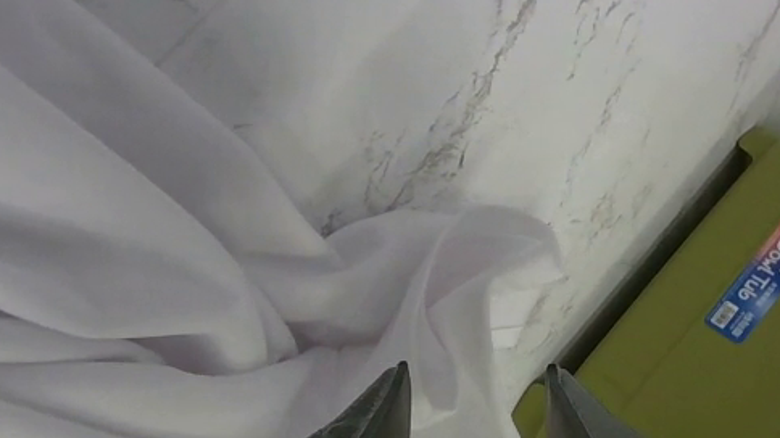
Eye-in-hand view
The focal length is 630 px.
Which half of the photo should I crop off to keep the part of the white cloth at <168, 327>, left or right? Right.
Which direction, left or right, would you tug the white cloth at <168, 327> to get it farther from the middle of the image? Left.
